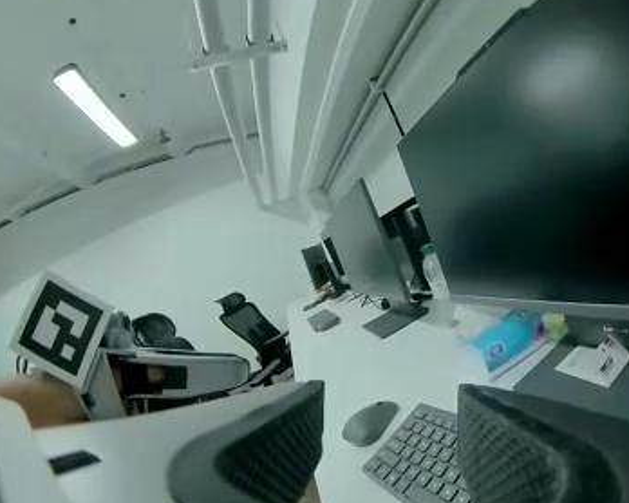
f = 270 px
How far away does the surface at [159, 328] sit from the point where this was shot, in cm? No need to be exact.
124
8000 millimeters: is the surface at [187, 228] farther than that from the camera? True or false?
False.
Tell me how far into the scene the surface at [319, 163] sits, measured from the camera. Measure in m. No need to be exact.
2.19
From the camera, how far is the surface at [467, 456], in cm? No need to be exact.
8
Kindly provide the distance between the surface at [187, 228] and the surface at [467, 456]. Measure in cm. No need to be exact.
379
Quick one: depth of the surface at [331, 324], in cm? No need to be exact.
121
